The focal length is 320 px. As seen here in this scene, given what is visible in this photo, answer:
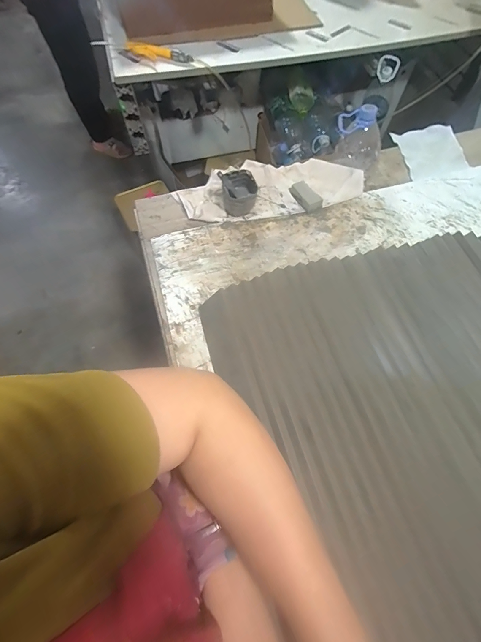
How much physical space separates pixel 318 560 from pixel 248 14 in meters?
1.44

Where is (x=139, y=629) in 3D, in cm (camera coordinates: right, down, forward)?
(-5.7, 17.3, 18.6)

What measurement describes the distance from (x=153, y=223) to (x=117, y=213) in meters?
1.40

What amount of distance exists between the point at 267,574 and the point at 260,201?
611 mm

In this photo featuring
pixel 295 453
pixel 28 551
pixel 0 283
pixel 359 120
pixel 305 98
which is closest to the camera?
pixel 28 551

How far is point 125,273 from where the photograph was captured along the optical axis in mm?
1831

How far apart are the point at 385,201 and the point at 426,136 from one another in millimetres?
269

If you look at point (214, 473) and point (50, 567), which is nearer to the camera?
point (50, 567)

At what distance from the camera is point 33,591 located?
140 mm

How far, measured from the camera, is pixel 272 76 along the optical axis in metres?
1.31

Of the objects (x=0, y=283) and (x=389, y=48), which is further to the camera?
(x=0, y=283)

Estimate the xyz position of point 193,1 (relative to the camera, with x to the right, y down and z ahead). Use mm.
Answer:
(-152, -1034, 1002)

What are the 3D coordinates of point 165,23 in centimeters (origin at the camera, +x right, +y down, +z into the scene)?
(-25.1, -99.7, 104.3)

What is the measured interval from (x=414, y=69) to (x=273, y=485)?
1.93m

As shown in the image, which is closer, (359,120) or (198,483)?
(198,483)

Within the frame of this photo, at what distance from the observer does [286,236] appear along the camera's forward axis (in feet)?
2.05

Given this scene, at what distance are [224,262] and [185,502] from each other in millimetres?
404

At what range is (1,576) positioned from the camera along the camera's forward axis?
133 mm

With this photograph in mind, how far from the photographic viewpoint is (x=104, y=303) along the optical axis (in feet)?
5.88

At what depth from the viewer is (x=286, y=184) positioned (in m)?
0.68

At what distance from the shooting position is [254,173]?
2.305 feet

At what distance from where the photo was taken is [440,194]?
67.8 cm

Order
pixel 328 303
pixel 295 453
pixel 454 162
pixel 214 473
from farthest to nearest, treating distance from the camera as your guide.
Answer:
pixel 454 162 → pixel 328 303 → pixel 295 453 → pixel 214 473
